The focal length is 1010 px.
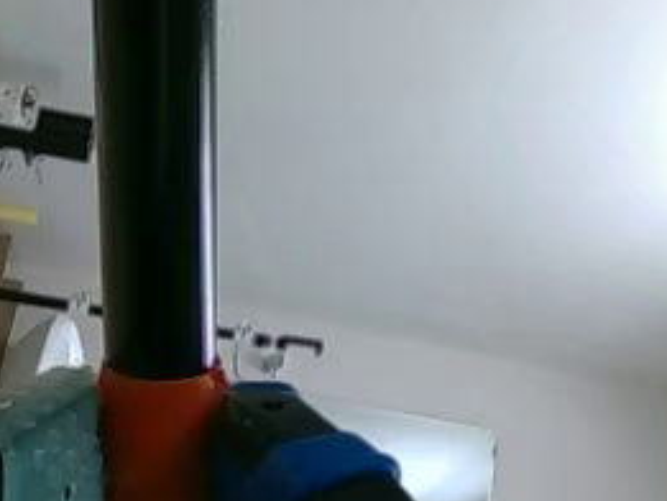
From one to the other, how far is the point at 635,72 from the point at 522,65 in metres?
0.176

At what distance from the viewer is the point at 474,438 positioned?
8.593ft

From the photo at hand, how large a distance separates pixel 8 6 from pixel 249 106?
45.9 cm

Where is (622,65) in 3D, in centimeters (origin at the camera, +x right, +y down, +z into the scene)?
(45.6, -28.9, 167.7)

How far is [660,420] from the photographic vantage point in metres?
2.703

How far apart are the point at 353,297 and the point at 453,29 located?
0.996m

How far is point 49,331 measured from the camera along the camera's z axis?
6.918 ft

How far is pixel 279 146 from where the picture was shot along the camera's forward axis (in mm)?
2009

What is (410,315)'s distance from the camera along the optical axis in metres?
2.570

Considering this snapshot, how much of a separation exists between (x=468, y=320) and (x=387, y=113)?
835 millimetres

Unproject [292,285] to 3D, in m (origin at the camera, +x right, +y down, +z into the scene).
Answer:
(-0.105, 0.090, 2.527)

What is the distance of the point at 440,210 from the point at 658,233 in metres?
0.434

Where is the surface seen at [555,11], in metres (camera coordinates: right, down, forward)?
(0.332, -0.356, 1.596)

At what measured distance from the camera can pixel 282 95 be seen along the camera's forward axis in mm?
1868

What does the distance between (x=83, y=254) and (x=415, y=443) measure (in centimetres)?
98.2

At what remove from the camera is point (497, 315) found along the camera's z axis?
2495 millimetres

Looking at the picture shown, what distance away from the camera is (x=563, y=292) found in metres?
2.354

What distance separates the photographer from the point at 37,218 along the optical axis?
2328 millimetres
